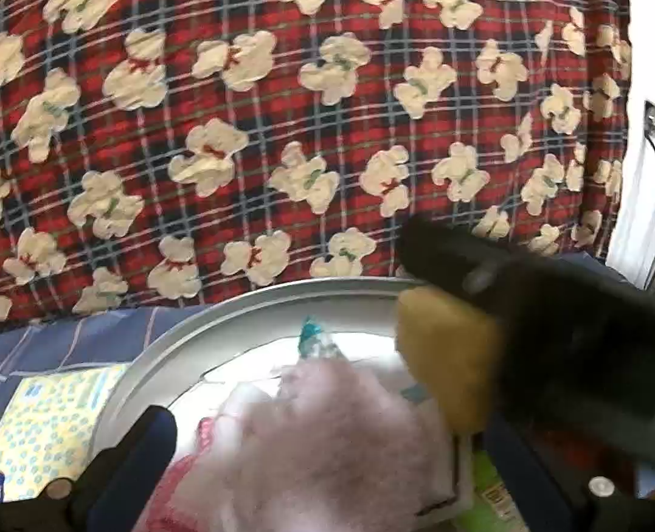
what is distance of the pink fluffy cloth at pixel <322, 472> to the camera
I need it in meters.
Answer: about 0.109 m
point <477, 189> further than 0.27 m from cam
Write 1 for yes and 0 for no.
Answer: 1
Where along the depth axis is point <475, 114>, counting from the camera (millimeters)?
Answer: about 388 mm
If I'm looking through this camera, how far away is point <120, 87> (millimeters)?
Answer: about 267 mm
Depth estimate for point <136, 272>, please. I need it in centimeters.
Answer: about 35.2 cm
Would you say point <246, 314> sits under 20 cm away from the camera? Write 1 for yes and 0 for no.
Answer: 0
